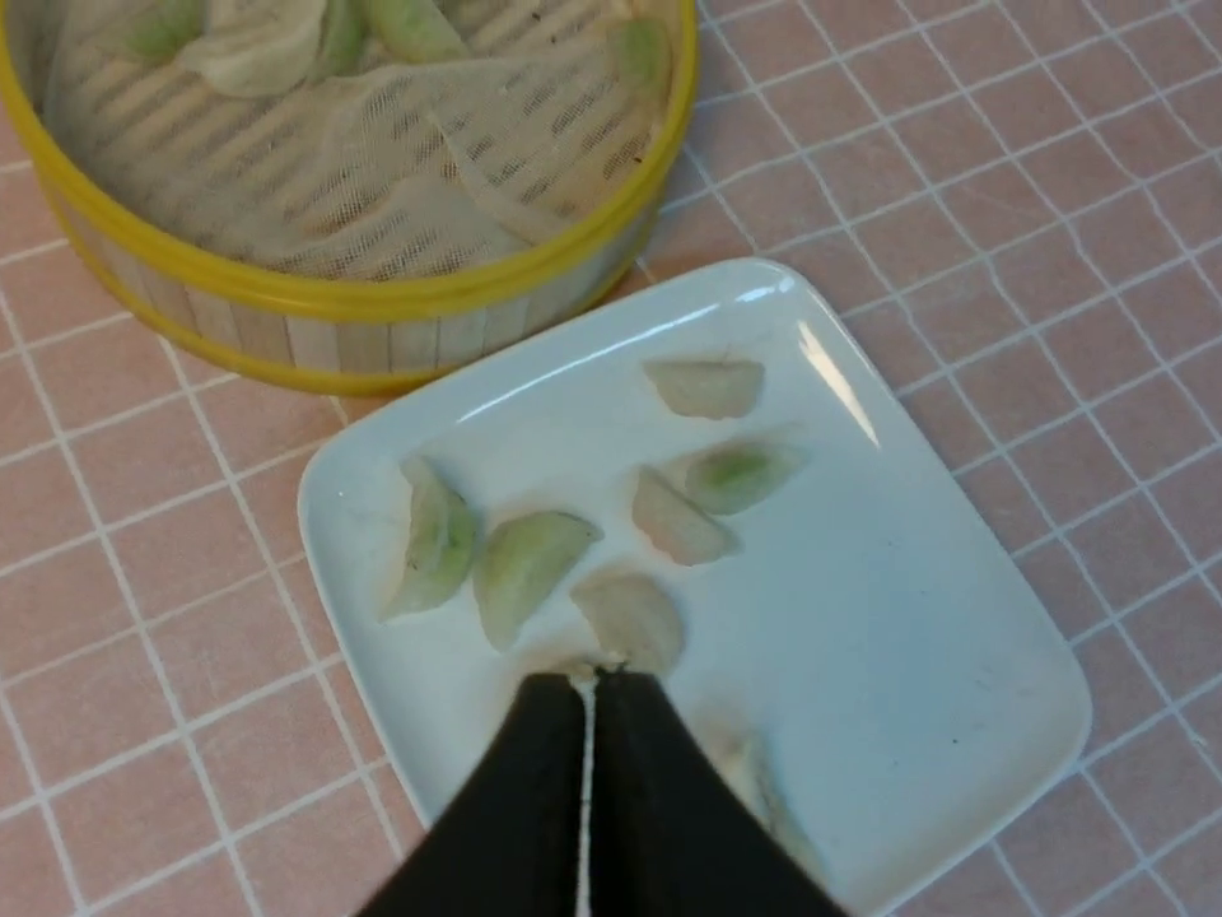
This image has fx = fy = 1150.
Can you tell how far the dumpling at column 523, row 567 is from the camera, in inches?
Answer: I'd estimate 16.1 in.
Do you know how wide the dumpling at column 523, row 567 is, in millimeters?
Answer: About 30 mm across.
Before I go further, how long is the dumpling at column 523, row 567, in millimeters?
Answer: It measures roughly 47 mm.
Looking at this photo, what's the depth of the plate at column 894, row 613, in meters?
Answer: Estimated at 0.439 m.
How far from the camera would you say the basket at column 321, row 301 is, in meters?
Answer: Roughly 0.383 m.
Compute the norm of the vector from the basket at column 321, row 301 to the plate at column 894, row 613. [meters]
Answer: They're about 0.241 m apart.
